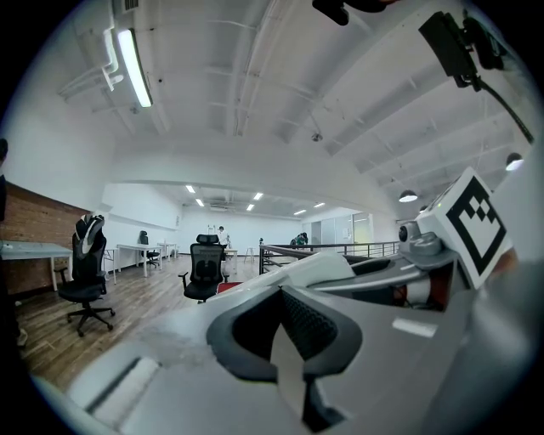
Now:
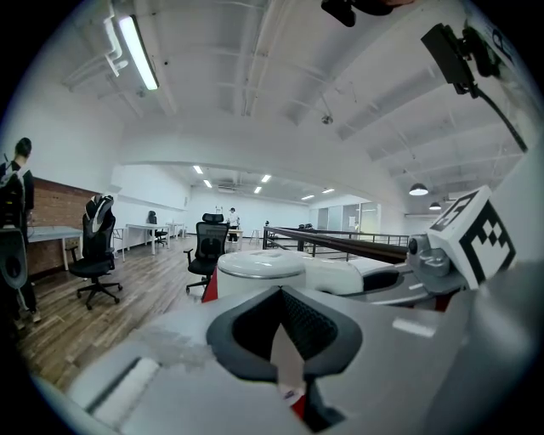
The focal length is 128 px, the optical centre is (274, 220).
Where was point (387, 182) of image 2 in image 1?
[376, 191]
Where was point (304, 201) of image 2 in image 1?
[297, 216]
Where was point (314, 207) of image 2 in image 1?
[307, 221]
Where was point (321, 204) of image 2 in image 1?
[313, 218]
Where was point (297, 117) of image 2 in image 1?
[287, 136]
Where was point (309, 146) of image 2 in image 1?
[300, 163]
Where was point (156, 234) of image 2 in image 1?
[148, 254]
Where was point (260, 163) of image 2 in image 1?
[251, 180]
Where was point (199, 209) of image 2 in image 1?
[191, 228]
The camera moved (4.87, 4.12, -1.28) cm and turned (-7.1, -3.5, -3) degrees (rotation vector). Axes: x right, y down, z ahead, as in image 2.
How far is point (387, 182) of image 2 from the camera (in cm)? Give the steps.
In image 1: (376, 191)
Lens distortion: too large to triangulate
Depth by eye ≈ 352.6 cm
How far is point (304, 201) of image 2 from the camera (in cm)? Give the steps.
In image 1: (297, 216)
Lens distortion: small
Without the rotation = (297, 216) rotated by (7.1, 3.5, 3) degrees = (306, 201)
Shift in x = 306 - 304 = 2 px, too small to triangulate
Depth by eye ≈ 576.8 cm
